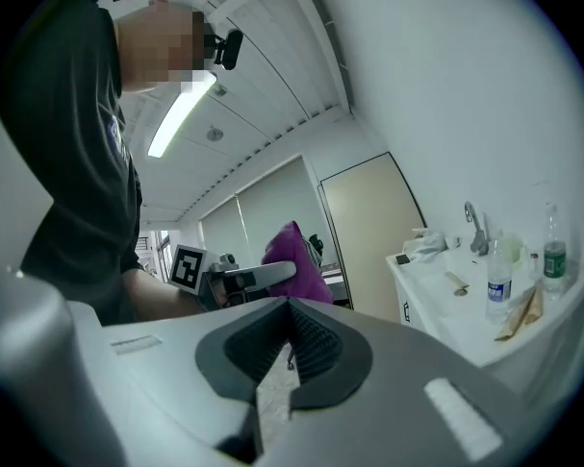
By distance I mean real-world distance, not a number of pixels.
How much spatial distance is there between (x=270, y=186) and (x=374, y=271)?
2365 mm

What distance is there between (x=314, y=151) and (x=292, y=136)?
1.695 ft

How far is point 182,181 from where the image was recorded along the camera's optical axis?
2463 mm

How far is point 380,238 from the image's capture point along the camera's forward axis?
4.663 feet

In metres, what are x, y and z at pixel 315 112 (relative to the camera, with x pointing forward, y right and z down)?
(1.912, 0.377, -1.964)

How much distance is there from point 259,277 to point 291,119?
258.2cm

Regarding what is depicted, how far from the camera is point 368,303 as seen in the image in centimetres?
143.7

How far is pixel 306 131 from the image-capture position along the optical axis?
215.6cm

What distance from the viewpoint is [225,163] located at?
8.367 feet

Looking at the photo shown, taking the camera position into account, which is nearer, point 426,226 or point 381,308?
point 426,226

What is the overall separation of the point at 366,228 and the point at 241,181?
2.624 meters

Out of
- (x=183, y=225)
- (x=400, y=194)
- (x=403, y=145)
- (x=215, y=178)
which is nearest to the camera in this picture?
(x=403, y=145)

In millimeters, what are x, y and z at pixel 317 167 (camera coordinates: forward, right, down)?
(2209, 425, -1076)

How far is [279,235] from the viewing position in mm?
225

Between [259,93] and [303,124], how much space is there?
1.005 meters

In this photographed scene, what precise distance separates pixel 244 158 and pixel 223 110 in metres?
1.188

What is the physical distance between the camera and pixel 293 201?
2.627 meters

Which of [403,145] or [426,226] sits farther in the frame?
[426,226]

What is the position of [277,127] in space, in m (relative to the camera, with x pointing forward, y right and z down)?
(2.051, -0.242, -1.758)

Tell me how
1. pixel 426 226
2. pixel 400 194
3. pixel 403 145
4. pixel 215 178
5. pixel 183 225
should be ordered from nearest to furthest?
1. pixel 403 145
2. pixel 426 226
3. pixel 400 194
4. pixel 215 178
5. pixel 183 225

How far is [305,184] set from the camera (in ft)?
8.206

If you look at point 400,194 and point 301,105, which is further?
point 301,105

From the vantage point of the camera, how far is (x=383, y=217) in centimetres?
141.4
